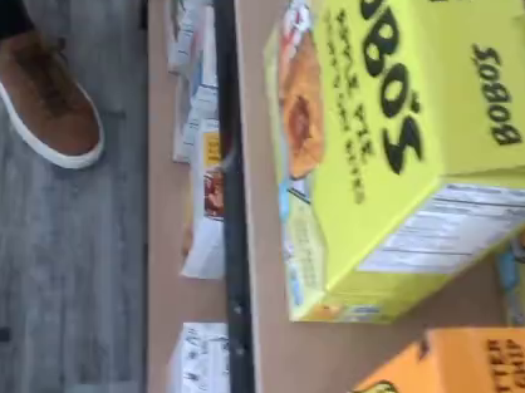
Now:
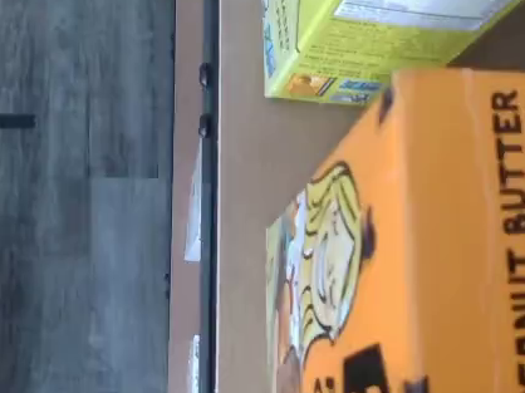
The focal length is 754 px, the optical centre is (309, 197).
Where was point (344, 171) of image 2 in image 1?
[389, 387]
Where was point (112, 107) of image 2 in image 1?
[86, 315]
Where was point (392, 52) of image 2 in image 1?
[394, 288]
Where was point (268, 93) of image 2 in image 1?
[293, 318]
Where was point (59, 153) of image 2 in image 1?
[35, 364]
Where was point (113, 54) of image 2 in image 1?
[88, 265]
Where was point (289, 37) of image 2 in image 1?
[316, 279]
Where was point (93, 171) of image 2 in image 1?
[68, 379]
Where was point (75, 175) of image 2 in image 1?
[51, 384]
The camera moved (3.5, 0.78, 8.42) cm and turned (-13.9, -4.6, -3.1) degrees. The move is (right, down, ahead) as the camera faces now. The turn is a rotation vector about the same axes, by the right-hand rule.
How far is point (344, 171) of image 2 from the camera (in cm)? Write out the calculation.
In image 1: (389, 387)
Lens distortion: small
With the camera's turn undone = (389, 387) rotated by (13.9, 4.6, 3.1) degrees = (442, 207)
Shift in x = 442 - 344 = 98 px
Pixels from centre = 442 - 309 = 133 px
Depth = (focal length × move right - pixels from centre × move ahead) / shift = (754 × 3.5 - 133 × 8.42) / 98 = (2639 - 1119.86) / 98 = 1519.14 / 98 = 15.5 cm
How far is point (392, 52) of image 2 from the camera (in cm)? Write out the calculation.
In image 1: (394, 288)
Lens distortion: small
With the camera's turn undone = (394, 288) rotated by (13.9, 4.6, 3.1) degrees = (456, 110)
Shift in x = 456 - 392 = 64 px
Pixels from centre = 456 - 309 = 147 px
Depth = (focal length × move right - pixels from centre × move ahead) / shift = (754 × 3.5 - 147 × 8.42) / 64 = (2639 - 1237.74) / 64 = 1401.26 / 64 = 21.9 cm
